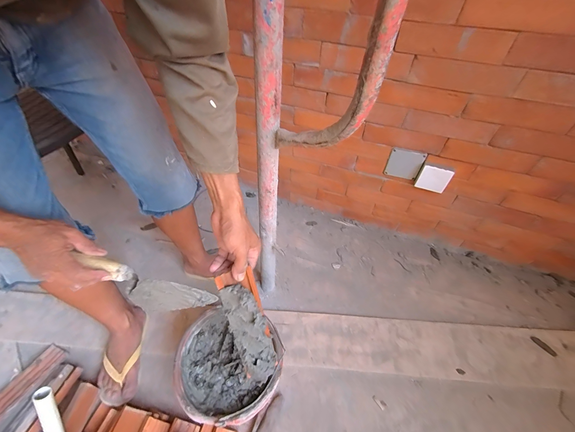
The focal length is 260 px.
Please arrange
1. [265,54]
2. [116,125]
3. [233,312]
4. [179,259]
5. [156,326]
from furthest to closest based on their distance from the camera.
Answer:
[179,259], [156,326], [116,125], [233,312], [265,54]

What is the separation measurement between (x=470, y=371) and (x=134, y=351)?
91.6cm

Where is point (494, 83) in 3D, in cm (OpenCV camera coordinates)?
(48.2, -30.9, 59.5)

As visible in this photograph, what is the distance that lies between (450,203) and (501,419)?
0.599m

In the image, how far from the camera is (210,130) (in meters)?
0.355

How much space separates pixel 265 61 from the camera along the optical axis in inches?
14.49

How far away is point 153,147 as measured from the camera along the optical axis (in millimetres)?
529

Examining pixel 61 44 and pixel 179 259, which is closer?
pixel 61 44

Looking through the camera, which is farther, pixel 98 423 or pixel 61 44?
pixel 98 423

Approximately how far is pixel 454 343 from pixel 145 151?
968 millimetres

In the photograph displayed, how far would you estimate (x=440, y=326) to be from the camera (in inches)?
31.31

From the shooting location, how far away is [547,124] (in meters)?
0.613

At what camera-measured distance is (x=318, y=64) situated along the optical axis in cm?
70.5

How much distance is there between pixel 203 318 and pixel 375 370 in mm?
488

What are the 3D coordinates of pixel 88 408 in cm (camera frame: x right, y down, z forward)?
(-47.9, 46.2, 61.3)

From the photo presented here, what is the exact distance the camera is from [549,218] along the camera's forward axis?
784 millimetres

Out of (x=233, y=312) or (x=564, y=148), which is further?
(x=564, y=148)

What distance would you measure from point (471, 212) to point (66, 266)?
1068 mm

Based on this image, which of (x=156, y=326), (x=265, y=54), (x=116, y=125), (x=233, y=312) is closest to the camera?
(x=265, y=54)

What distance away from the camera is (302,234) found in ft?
3.358

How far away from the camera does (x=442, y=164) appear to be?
772 mm

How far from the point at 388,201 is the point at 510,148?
36.7cm

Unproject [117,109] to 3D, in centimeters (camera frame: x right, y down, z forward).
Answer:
(-30.6, -19.2, 46.0)
